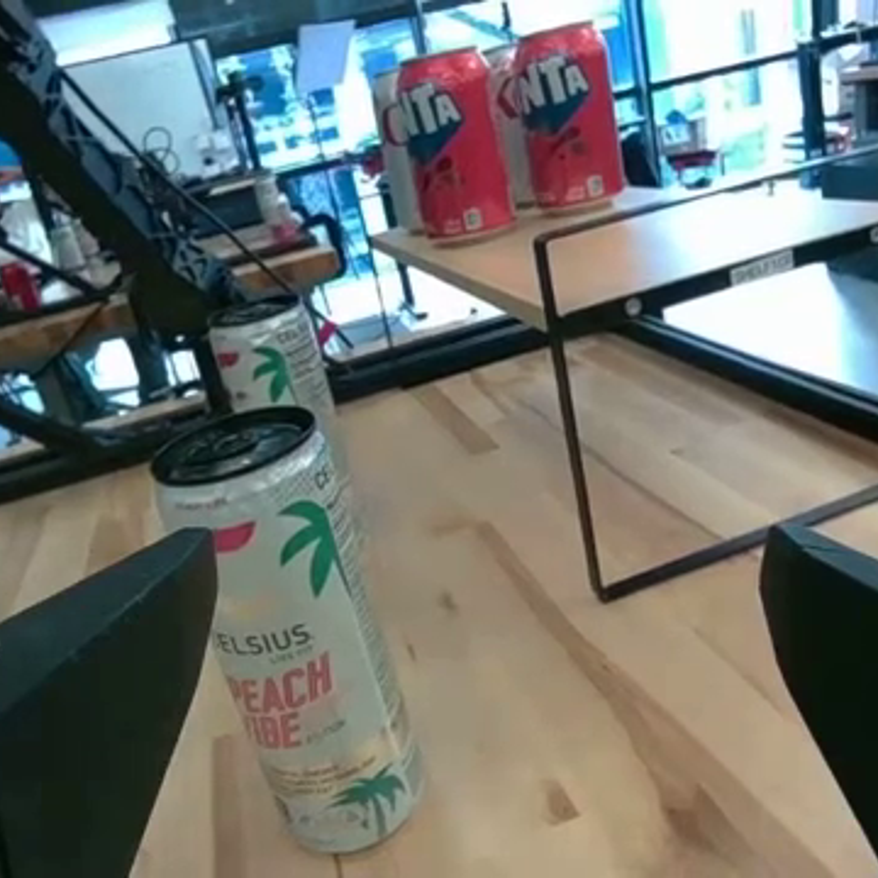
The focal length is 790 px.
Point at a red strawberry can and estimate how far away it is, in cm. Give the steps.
Pixel: (564, 62)
Edge pixels: (524, 123), (614, 111)
Span in the image = sqrt((614 - 524)^2 + (123 - 111)^2) = 91 px
Actual span: about 6.2 cm
Distance from the camera = focal length * actual span / span in the image = 790 * 6.2 / 91 = 53.8 cm
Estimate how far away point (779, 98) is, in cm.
339.0
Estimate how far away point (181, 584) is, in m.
0.090
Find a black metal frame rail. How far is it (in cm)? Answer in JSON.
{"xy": [618, 313], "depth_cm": 33.2}
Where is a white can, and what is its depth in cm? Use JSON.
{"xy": [249, 486], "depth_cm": 21.8}
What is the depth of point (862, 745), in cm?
9.2
